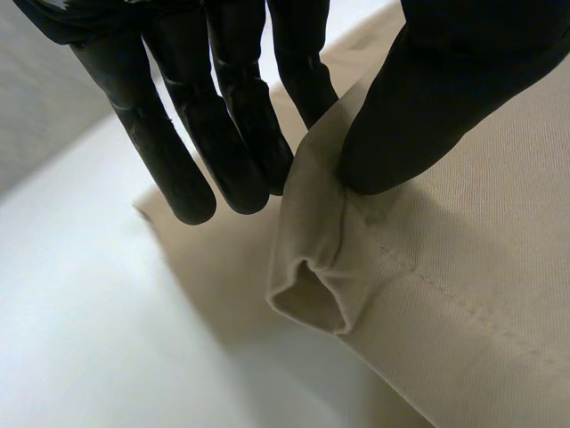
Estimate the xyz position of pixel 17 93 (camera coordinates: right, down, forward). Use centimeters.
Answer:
(-39.5, -18.2, 51.0)

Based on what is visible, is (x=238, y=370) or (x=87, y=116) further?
(x=87, y=116)

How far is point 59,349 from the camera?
0.273 metres

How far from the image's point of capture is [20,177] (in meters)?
0.546

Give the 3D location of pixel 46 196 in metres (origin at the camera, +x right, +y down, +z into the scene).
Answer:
(-0.323, -0.028, 0.468)

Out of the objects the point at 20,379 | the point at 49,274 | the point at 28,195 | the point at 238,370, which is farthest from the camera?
the point at 28,195

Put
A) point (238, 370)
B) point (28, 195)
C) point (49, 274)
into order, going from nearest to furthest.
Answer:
point (238, 370)
point (49, 274)
point (28, 195)

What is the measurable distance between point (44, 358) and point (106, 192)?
197 mm

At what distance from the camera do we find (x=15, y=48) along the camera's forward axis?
49.4 centimetres

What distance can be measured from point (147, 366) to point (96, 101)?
50.6 cm

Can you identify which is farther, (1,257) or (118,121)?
(118,121)

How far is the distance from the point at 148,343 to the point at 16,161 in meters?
0.462

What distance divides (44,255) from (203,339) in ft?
0.799

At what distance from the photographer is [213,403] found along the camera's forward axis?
20.9 centimetres

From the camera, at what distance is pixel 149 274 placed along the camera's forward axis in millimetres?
287

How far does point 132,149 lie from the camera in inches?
18.16

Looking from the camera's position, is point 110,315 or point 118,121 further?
point 118,121

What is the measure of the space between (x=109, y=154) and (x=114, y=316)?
0.285m

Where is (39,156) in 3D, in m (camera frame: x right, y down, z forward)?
(-0.393, -0.097, 0.553)

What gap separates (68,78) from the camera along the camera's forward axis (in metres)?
0.546

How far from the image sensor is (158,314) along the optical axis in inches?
10.23

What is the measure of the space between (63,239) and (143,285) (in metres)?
0.159

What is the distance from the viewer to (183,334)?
0.799 ft
